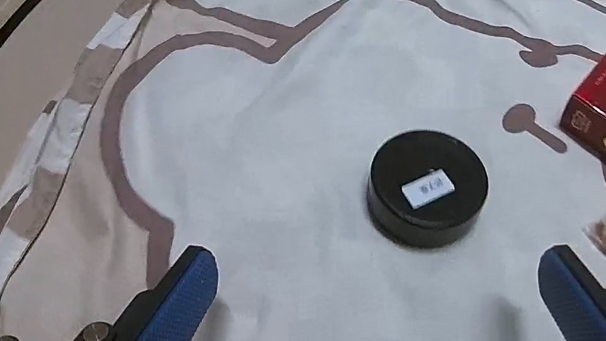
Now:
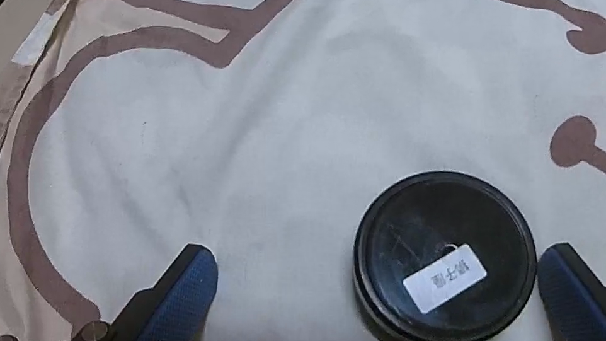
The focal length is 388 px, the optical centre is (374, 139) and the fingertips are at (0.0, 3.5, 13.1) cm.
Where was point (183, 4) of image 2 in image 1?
[240, 17]
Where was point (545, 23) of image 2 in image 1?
[504, 46]
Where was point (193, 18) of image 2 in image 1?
[248, 28]
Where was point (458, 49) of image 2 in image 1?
[440, 59]
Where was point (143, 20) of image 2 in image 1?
[209, 26]
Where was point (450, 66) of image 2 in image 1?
[434, 69]
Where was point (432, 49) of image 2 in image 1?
[423, 58]
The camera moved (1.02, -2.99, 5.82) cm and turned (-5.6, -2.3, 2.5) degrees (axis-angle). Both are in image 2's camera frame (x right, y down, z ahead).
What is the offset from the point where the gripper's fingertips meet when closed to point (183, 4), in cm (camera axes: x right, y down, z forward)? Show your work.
In image 1: (240, 17)
Lens distortion: too large to triangulate
Depth ≈ 14.9 cm
Right of the camera ≈ -8.4 cm
Down from the camera ≈ -6.0 cm
Offset = (right, down, depth) − fingertips = (-8.4, -6.0, 14.9) − (0.0, 3.5, 13.1) = (-8.4, -9.5, 1.8) cm
Would closing now pinch that exact spot? no
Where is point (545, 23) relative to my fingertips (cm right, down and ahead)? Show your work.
In image 1: (504, 46)
Lens distortion: too large to triangulate
Depth ≈ 14.5 cm
Right of the camera ≈ 7.1 cm
Down from the camera ≈ -4.8 cm
Offset = (right, down, depth) − fingertips = (7.1, -4.8, 14.5) − (0.0, 3.5, 13.1) = (7.1, -8.3, 1.4) cm
Would closing now pinch that exact spot? no
